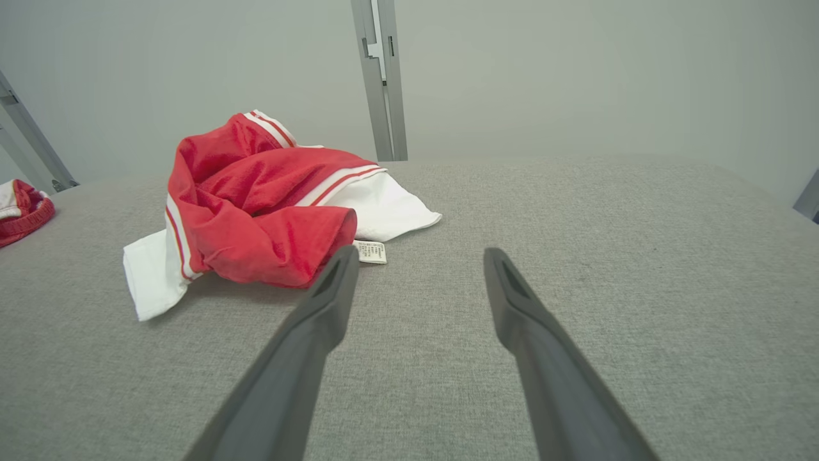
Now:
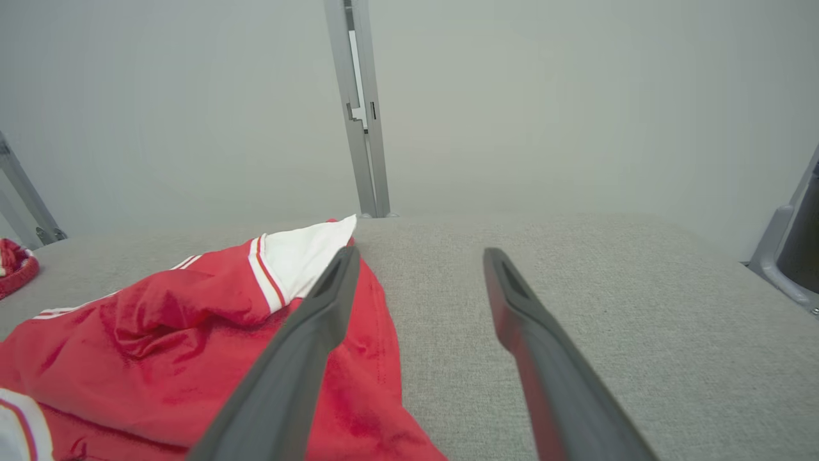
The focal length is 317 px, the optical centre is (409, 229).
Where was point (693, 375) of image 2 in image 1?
[755, 313]
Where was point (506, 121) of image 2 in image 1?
[536, 58]
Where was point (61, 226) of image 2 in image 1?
[75, 178]
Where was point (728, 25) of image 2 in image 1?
out of view
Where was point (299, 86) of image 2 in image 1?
[311, 20]
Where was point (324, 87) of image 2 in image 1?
[337, 20]
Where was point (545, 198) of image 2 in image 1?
[573, 147]
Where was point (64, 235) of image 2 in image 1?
[77, 184]
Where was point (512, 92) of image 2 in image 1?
[545, 24]
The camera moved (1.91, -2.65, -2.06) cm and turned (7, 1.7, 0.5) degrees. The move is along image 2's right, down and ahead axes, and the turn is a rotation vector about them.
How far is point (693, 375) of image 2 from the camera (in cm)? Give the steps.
Match in image 1: (755, 313)
Lens distortion: too large to triangulate
Estimated depth ≈ 21.5 cm
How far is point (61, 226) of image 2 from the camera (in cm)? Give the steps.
Match in image 1: (75, 178)
Lens distortion: too large to triangulate
Estimated depth ≈ 90.0 cm
